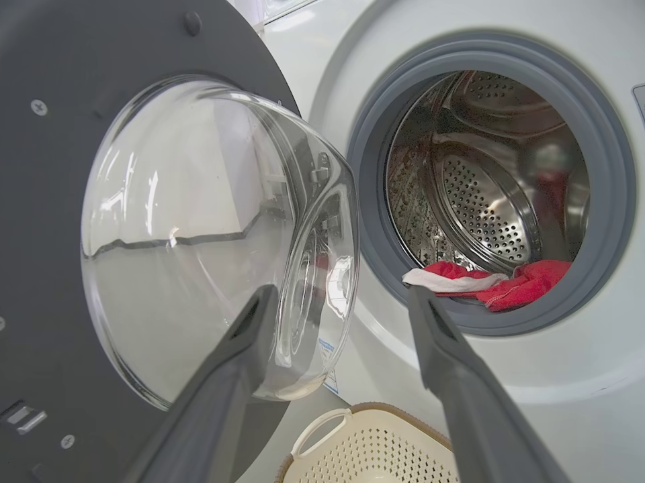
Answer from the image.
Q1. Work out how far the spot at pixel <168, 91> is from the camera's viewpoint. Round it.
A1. 23 cm

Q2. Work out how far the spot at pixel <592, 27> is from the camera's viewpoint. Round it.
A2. 23 cm

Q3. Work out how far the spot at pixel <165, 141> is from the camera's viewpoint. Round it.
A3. 22 cm

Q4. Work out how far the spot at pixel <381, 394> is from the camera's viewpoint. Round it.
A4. 56 cm

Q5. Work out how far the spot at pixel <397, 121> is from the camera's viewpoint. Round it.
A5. 45 cm

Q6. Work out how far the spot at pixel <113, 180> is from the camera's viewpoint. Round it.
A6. 20 cm

